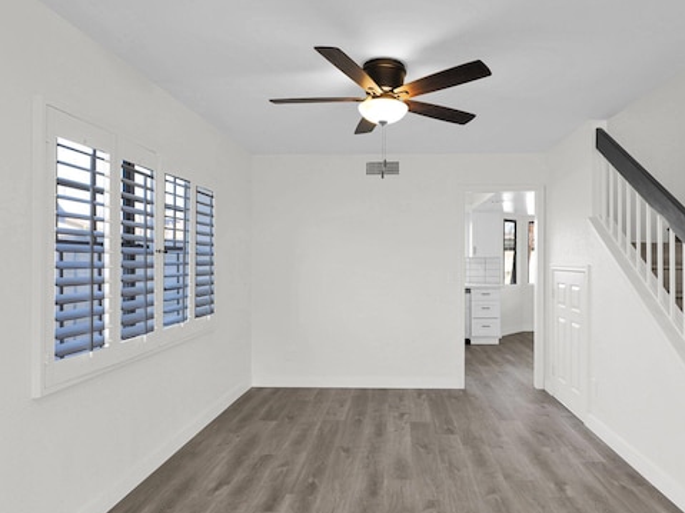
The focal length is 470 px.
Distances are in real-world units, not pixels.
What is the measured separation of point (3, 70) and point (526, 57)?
2462mm

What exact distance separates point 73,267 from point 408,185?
339 cm

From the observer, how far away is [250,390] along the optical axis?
493cm

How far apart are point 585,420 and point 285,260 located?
3195mm

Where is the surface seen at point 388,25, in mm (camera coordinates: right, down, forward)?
(222, -1100, 2218)

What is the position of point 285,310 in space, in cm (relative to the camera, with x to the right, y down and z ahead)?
(-59, 58, 504)

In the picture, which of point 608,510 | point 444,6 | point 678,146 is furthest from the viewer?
point 678,146

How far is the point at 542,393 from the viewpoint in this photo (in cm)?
457

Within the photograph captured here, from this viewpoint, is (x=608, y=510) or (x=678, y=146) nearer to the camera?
(x=608, y=510)

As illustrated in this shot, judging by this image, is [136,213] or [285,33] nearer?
[285,33]

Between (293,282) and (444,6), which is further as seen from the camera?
(293,282)

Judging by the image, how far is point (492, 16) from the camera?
6.90 ft

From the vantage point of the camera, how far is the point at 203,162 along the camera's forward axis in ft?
12.8

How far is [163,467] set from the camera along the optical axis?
10.3 ft

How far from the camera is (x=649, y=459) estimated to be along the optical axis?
8.97 feet

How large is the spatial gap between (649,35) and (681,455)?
2220mm

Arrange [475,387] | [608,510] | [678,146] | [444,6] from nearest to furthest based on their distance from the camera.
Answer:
[444,6], [608,510], [678,146], [475,387]

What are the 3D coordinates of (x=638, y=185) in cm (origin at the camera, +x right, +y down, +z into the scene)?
(197, -47, 297)

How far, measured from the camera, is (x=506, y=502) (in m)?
2.55

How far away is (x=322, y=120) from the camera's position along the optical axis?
12.3ft

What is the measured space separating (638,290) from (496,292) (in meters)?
4.57

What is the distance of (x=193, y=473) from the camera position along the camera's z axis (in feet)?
9.98

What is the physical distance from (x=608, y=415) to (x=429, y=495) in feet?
5.24
